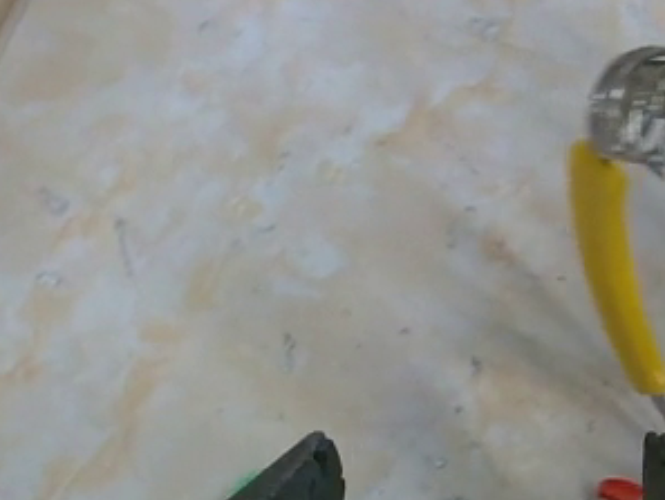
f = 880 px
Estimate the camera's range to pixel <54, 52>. 29.8 centimetres
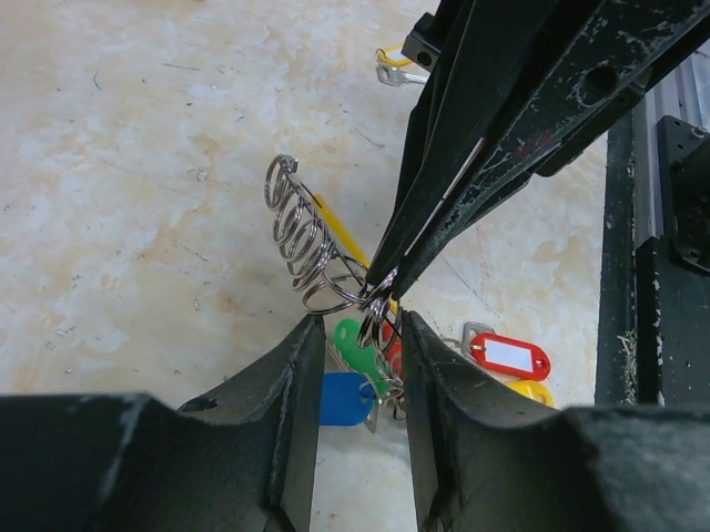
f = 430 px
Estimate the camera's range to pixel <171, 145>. 26.5 centimetres
